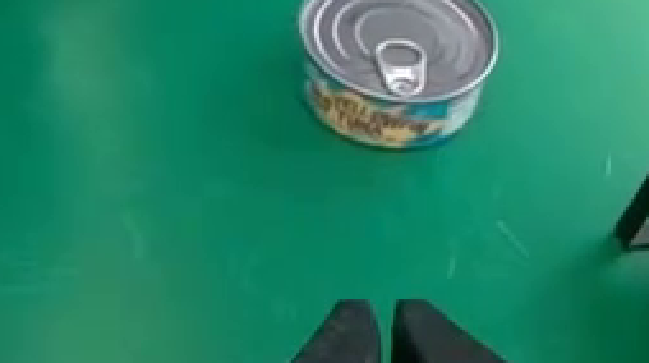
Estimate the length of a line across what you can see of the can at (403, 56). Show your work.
True size ~ 8.2 cm
Edge pixels: (307, 56), (496, 56)
Apparent size = 496 - 307 = 189 px
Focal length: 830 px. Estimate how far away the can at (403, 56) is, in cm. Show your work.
Depth = focal length * true size / apparent size = 830 * 8.2 / 189 = 36.0 cm
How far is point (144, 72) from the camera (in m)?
0.376
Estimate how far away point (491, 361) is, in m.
0.085
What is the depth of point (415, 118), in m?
0.344
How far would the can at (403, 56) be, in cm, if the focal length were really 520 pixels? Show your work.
Depth = focal length * true size / apparent size = 520 * 8.2 / 189 = 22.6 cm
